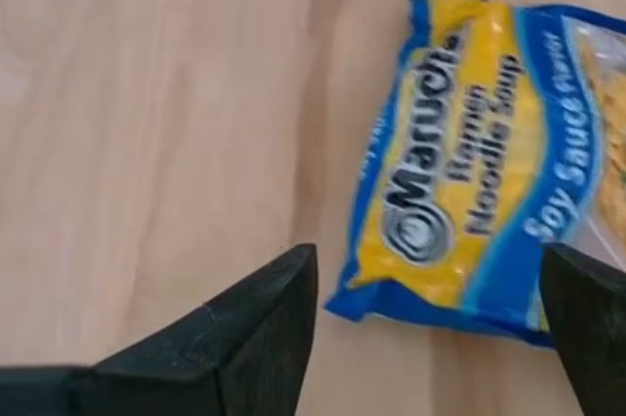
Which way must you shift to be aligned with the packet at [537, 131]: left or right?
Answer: In the photo, the packet is found to the right of the gripper.
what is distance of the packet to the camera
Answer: From the viewpoint of this photo, the packet is 15.5 cm away.
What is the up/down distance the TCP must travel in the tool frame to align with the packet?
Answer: To bring the jaws onto the packet vertically in the wrist view, the gripper should travel 1.8 cm up.
